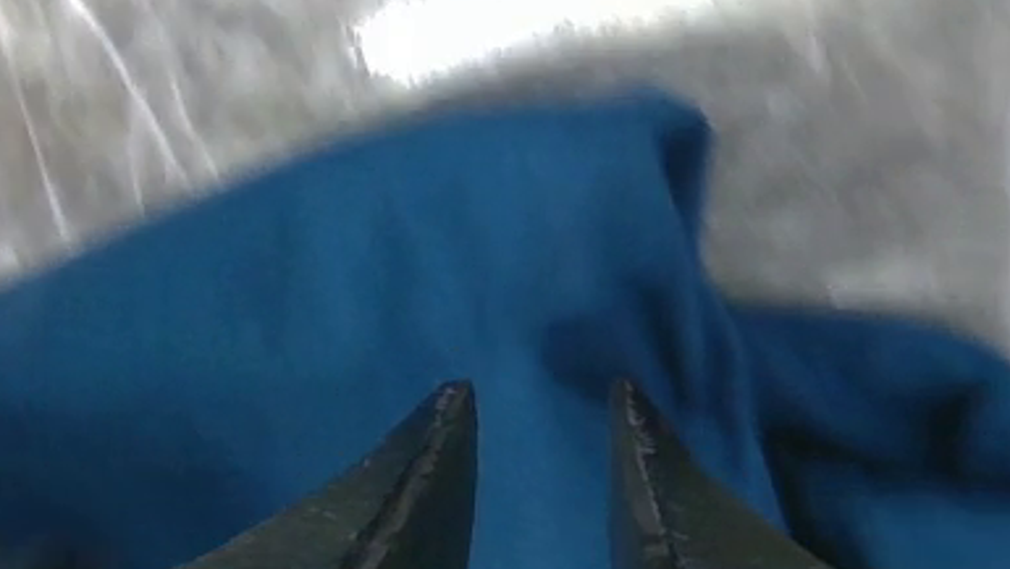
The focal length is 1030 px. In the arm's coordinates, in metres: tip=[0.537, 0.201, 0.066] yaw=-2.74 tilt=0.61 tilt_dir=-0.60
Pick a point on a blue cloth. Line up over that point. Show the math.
Blue cloth: pixel (148, 394)
Going straight down, the gripper lands at: (604, 336)
Gap right in the image ≈ -0.096 m
Gap up in the image ≈ -0.027 m
Image right, in the arm's axes = (cos(yaw), sin(yaw)) = (cos(-2.74), sin(-2.74)) = (-0.920, -0.391)
Image up, in the arm's axes = (-sin(yaw), cos(yaw)) = (0.391, -0.920)
Move = gap right × image right + gap up × image up = -0.096 × (-0.920, -0.391) + (-0.027) × (0.391, -0.920) = (0.078, 0.062) m
Goal = tip + move = (0.537, 0.201) + (0.078, 0.062) = (0.615, 0.263) m
Distance to move = √(0.078² + 0.062²) = 0.100 m
Lined up already (within 0.02 m)? 0.100 ≥ 0.02, so no
